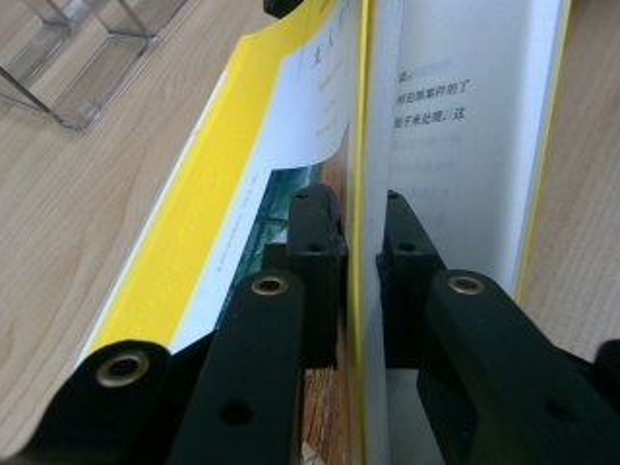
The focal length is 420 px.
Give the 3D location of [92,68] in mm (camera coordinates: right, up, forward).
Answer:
(-150, 112, 289)

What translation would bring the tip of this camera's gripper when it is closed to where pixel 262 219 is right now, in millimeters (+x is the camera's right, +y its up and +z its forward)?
(-32, 7, 68)

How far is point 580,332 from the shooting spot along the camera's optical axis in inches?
5.09

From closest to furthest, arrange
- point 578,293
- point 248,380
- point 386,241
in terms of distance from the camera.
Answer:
point 248,380 → point 386,241 → point 578,293

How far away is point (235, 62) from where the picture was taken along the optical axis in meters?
0.24

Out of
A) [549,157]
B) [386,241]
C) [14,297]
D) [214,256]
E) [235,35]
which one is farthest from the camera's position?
[235,35]

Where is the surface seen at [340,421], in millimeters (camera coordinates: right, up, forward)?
(6, -40, 88)

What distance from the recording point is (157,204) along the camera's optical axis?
0.21 m

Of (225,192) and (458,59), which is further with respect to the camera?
(225,192)

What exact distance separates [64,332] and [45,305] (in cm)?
2.2

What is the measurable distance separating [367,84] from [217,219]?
0.12m

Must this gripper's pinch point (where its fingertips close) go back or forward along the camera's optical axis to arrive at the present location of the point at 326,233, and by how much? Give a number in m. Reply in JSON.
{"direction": "back", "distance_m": 0.019}

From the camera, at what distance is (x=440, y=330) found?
7.2 cm

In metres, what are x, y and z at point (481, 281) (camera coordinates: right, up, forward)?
(0.032, -0.009, 0.077)

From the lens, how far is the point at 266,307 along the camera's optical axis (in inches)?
2.82

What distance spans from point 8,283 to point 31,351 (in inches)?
1.92

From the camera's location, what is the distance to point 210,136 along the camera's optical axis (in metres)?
0.22

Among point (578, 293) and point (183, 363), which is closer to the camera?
point (183, 363)

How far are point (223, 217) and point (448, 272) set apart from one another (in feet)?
0.42

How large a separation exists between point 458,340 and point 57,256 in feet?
0.72

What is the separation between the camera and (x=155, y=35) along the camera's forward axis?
28.1cm

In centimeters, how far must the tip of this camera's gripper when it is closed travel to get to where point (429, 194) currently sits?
2.4

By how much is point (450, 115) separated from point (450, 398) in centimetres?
7.2

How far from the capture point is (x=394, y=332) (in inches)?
3.36

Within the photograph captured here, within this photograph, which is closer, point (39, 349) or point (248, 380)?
point (248, 380)

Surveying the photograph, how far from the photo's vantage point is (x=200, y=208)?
0.657 ft

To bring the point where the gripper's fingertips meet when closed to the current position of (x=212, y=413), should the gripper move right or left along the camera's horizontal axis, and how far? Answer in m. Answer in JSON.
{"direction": "left", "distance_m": 0.023}
